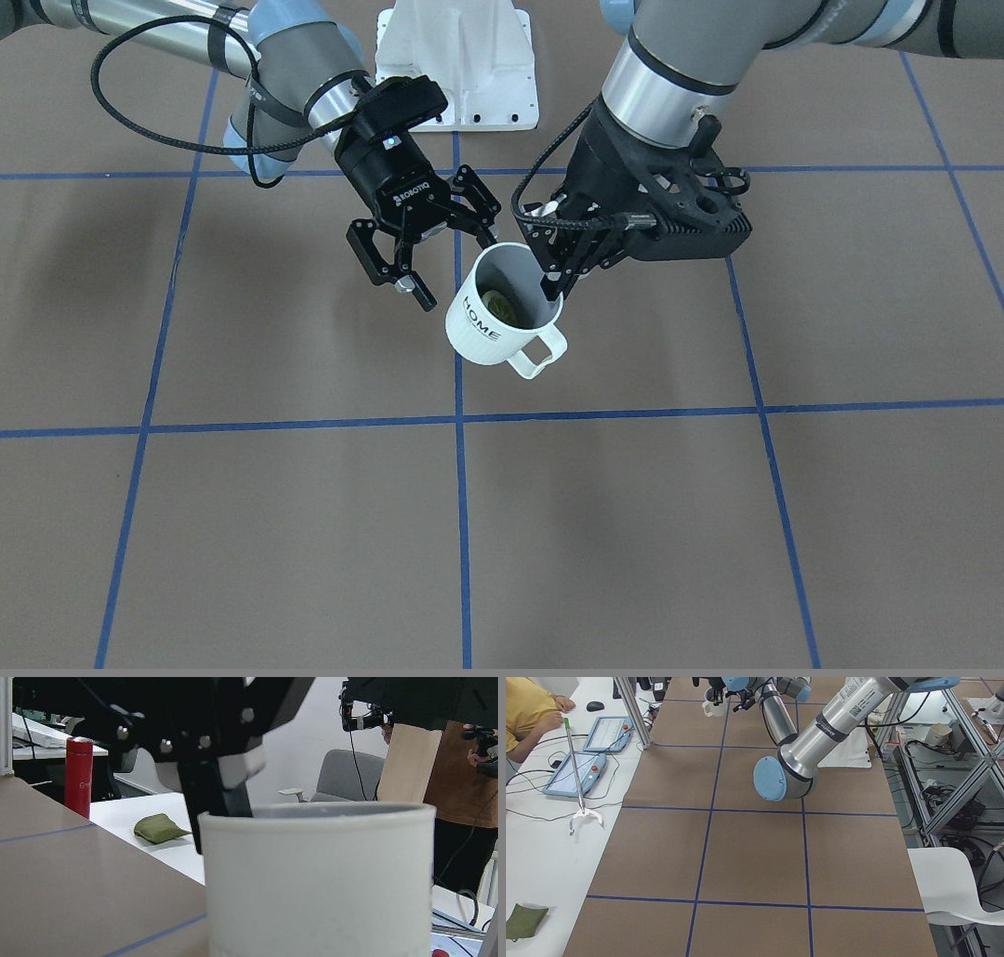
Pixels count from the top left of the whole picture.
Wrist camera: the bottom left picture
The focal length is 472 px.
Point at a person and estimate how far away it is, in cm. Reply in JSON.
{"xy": [468, 781], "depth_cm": 149.7}
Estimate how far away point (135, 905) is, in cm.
72.9
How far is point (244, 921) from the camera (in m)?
0.157
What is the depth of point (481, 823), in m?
1.530
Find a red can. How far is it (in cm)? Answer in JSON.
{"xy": [78, 775], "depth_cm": 121.0}
